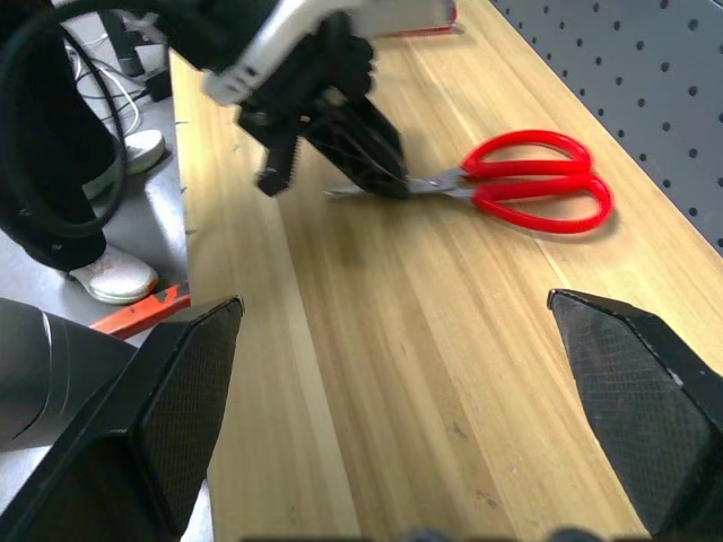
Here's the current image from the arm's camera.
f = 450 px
**How far into the scene is the spot at pixel x=477, y=223, counting from the camera (inches)? Return JSON.**
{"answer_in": 10.0}

**How far is the spot at pixel x=523, y=302 from me, looking through this camera (inches)? Return JSON.**
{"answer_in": 8.9}

**From where the camera stands, is the spot at pixel x=636, y=42 or the spot at pixel x=322, y=98 closer? Return JSON.**
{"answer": "spot at pixel x=322, y=98"}

**Less than 4 inches between the lens and the spot at pixel x=676, y=390? Return JSON.**
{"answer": true}

**From the camera, how far is the spot at pixel x=455, y=328 (inches)? Return JSON.**
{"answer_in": 8.6}

**Camera distance of the spot at pixel x=333, y=359 (inches)? Return JSON.**
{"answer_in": 8.3}

